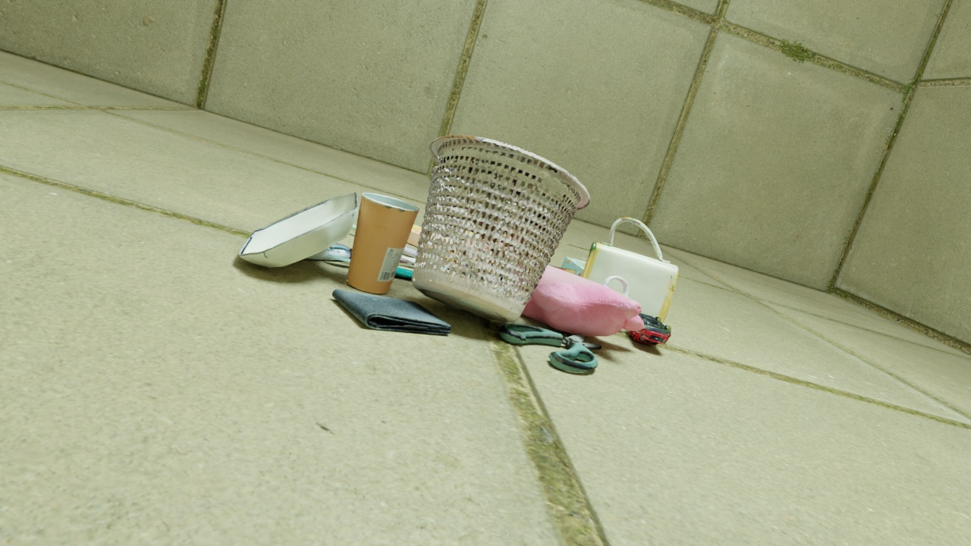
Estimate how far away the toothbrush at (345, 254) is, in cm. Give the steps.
Edges: (316, 254), (416, 262)
Physical size parallel to the image plane ≈ 16.1 cm
Size in pixels = √((416 - 316)² + (262 - 254)²) = 100 px
Focal length ≈ 700 px
Distance = focal length · physical size / size in pixels = 700 · 16.1 / 100 = 112.7 cm
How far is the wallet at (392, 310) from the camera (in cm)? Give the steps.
Edges: (341, 306), (448, 324)
Physical size parallel to the image plane ≈ 13.1 cm
Size in pixels = √((448 - 341)² + (324 - 306)²) = 109 px
Distance = focal length · physical size / size in pixels = 700 · 13.1 / 109 = 84.1 cm
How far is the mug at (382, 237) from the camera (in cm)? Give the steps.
Edges: (390, 196), (370, 293)
Physical size parallel to the image plane ≈ 13.3 cm
Size in pixels = √((390 - 370)² + (293 - 196)²) = 99 px
Distance = focal length · physical size / size in pixels = 700 · 13.3 / 99 = 94.0 cm
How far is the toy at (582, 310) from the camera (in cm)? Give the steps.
Edges: (522, 314), (643, 323)
Physical size parallel to the image plane ≈ 17.8 cm
Size in pixels = √((643 - 522)² + (323 - 314)²) = 121 px
Distance = focal length · physical size / size in pixels = 700 · 17.8 / 121 = 103.0 cm
